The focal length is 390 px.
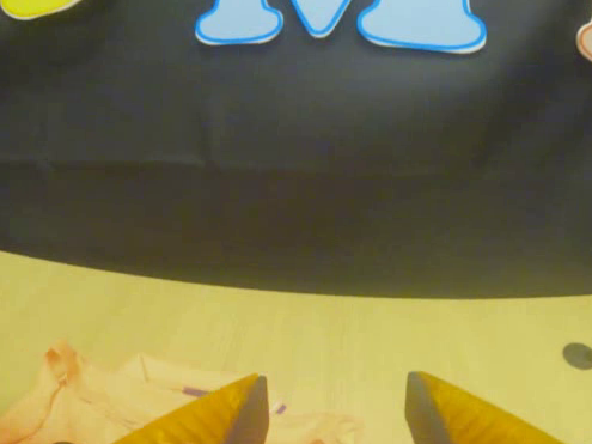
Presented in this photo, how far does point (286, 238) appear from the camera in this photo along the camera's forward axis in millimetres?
481

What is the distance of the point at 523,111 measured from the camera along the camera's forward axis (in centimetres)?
36.4

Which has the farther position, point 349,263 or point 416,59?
point 349,263

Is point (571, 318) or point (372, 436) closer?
point (372, 436)

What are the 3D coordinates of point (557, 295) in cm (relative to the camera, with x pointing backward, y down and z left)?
(-49.4, 13.5, -41.1)

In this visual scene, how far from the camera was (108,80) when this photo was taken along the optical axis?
1.345 feet

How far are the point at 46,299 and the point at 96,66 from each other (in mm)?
376

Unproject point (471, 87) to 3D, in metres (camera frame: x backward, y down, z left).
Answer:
(-0.363, -0.168, -0.189)

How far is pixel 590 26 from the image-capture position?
0.294m

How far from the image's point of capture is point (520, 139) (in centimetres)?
37.9

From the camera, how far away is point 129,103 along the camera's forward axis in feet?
1.379

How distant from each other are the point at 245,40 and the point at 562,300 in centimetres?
61.7

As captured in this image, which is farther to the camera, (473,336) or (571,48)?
(473,336)

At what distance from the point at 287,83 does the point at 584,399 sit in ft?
1.800

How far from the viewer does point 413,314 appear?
497mm

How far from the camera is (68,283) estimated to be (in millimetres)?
522

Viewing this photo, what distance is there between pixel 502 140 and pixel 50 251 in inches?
27.57

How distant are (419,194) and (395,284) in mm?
154

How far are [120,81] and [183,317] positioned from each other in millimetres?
351

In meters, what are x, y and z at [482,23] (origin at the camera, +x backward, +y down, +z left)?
(-0.327, -0.247, -0.196)

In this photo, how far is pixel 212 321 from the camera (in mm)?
478
